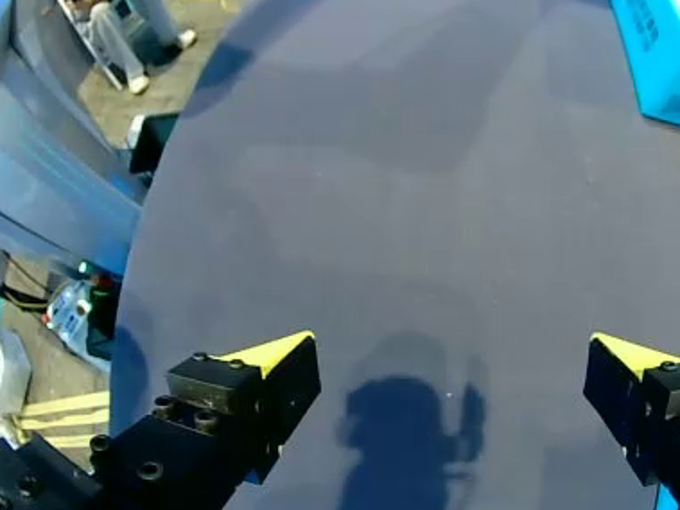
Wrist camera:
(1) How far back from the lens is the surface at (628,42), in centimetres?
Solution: Around 37.6 centimetres.
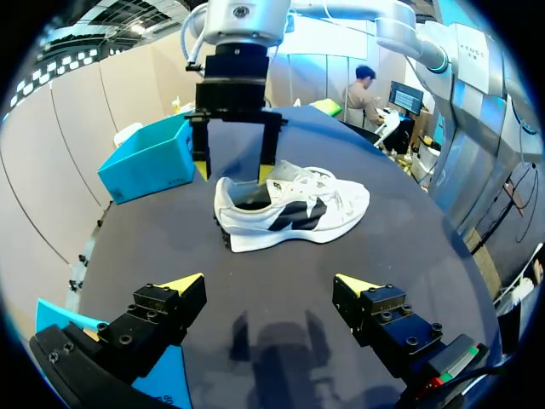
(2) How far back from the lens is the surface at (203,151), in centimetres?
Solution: Around 22.8 centimetres.
